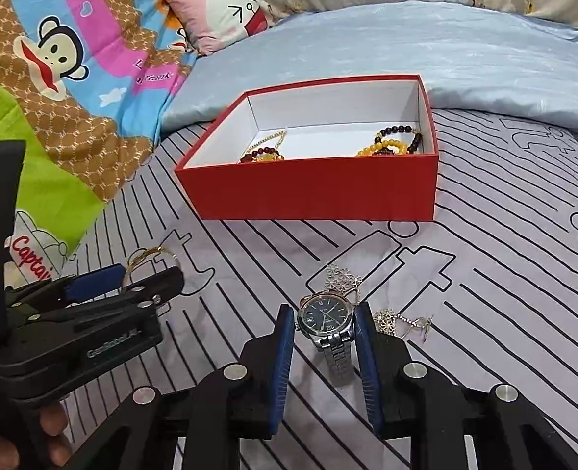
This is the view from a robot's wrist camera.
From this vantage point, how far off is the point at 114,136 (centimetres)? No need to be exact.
Approximately 48cm
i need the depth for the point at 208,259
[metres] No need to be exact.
Approximately 0.27m
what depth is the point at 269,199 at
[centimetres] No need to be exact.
Approximately 26cm
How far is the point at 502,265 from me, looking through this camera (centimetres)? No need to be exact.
Approximately 18cm
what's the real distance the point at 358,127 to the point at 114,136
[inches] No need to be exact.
Approximately 17in
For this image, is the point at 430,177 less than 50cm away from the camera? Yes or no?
Yes
